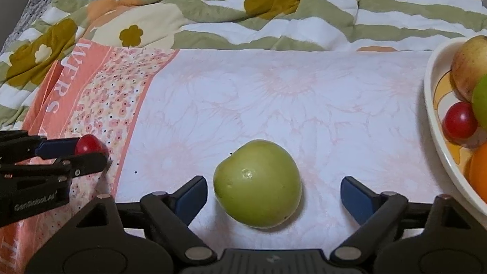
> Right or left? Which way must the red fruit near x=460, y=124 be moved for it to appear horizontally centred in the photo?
Left
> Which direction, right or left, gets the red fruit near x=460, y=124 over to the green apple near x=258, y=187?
Left
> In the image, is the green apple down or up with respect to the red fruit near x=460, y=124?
Down
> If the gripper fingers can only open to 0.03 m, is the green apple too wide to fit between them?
Yes
